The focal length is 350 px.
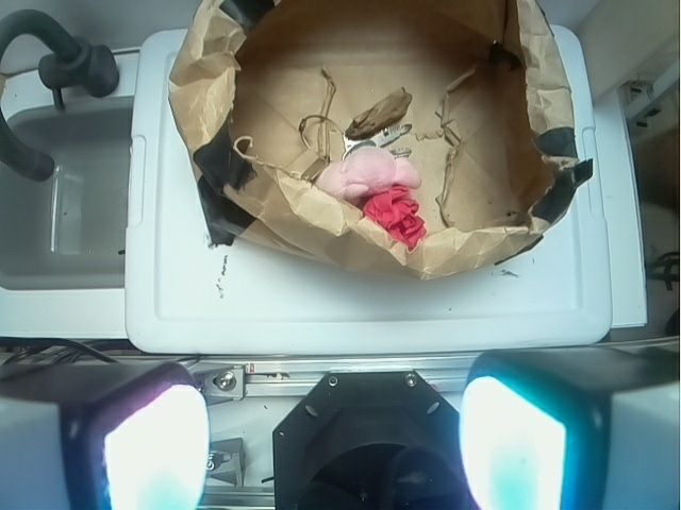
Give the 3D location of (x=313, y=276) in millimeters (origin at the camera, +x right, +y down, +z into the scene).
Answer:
(-8, 13, 282)

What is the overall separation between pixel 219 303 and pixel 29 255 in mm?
203

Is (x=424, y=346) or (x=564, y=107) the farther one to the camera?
(x=424, y=346)

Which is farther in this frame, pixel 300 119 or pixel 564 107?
pixel 300 119

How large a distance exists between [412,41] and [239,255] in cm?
23.8

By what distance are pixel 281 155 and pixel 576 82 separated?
26.9 cm

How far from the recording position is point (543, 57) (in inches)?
7.55

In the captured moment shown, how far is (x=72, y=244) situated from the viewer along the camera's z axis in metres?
0.317

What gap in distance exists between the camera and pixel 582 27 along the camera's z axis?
28.4 cm

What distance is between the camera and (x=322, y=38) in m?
0.297

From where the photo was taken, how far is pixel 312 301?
0.921ft

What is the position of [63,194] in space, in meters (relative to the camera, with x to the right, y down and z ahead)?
(-0.249, -0.063, 0.321)

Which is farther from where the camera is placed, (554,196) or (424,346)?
(424,346)

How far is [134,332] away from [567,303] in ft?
1.175

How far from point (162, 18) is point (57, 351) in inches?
12.27

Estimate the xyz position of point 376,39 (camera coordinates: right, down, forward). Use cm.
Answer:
(4.6, -19.3, 29.8)

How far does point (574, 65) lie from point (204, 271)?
0.370m

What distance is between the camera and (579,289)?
11.06 inches

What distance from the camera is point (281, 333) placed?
27.9cm

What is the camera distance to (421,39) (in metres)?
0.296

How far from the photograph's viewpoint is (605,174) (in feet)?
0.951
